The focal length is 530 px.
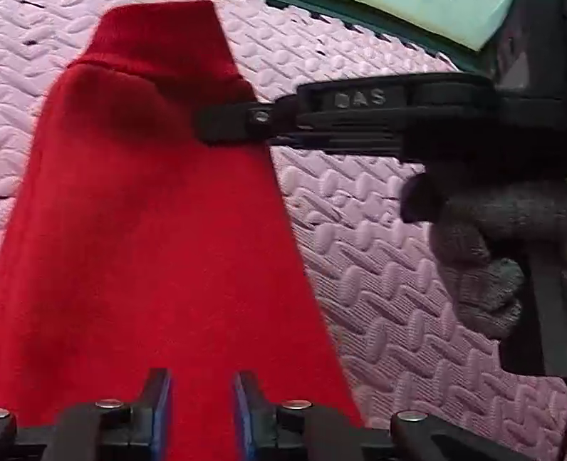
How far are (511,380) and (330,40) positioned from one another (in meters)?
0.382

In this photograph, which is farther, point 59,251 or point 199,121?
point 199,121

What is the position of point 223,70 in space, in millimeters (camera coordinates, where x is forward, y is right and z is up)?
(264, -29, 83)

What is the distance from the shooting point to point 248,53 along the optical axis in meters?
0.426

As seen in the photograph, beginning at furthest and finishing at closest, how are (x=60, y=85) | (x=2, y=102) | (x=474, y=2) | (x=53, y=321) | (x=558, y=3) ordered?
1. (x=474, y=2)
2. (x=2, y=102)
3. (x=60, y=85)
4. (x=558, y=3)
5. (x=53, y=321)

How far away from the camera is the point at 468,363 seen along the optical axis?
0.327m

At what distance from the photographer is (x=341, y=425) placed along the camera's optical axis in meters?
0.097

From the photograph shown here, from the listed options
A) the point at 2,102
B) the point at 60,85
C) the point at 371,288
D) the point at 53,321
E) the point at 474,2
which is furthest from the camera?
the point at 474,2

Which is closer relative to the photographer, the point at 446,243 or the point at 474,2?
the point at 446,243

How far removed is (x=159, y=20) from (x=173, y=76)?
1.28 inches

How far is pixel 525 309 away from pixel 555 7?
13.5 centimetres

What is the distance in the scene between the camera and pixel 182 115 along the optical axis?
0.832 feet

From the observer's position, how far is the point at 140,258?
0.207 meters

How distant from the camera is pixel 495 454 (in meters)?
0.079

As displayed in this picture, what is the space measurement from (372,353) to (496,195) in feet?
0.383

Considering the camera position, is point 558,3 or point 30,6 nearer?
point 558,3

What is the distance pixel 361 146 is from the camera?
244 mm

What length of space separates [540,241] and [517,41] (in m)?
0.091

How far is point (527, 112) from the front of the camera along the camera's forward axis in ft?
0.662

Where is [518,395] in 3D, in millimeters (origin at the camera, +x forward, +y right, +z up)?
(336, 170, -112)

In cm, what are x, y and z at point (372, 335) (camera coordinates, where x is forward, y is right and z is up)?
(29.5, 5.1, -5.9)

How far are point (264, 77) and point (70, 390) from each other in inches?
12.21

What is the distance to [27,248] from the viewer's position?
0.611 ft
